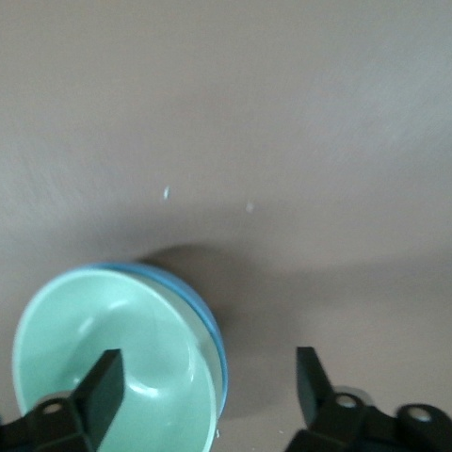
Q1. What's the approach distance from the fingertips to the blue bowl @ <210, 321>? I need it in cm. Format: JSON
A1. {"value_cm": 4.2}

